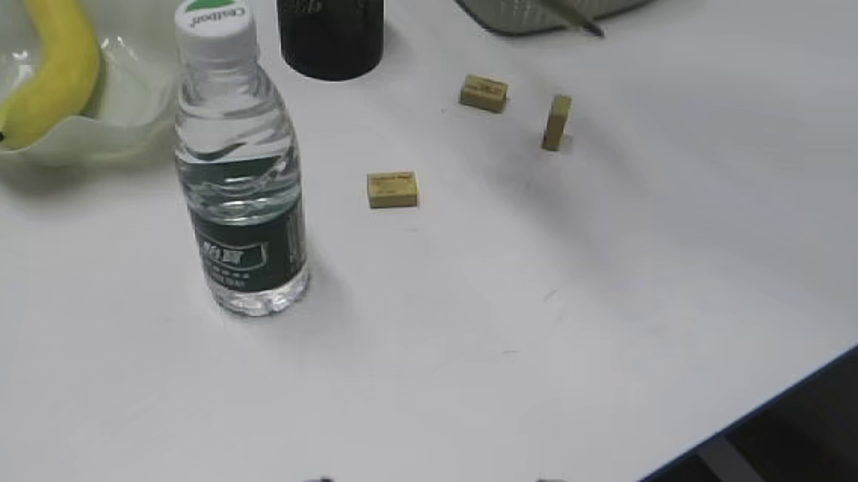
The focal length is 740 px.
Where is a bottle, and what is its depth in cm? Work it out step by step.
Location: (243, 182)
Edge pixels: (175, 162), (298, 152)
Span in pixels = √((298 - 175)² + (162 - 152)²) = 123 px
True span ≈ 5.7 cm
Depth = focal length · true span / span in pixels = 740 · 5.7 / 123 = 34.3 cm
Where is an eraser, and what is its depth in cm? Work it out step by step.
Location: (390, 188)
Edge pixels: (367, 191), (417, 189)
Span in pixels = √((417 - 367)² + (191 - 189)²) = 50 px
True span ≈ 3.2 cm
Depth = focal length · true span / span in pixels = 740 · 3.2 / 50 = 47.4 cm
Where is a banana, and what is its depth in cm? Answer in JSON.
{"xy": [56, 68], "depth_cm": 48.0}
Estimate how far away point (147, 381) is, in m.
0.40
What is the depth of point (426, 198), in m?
0.49
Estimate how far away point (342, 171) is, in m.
0.50
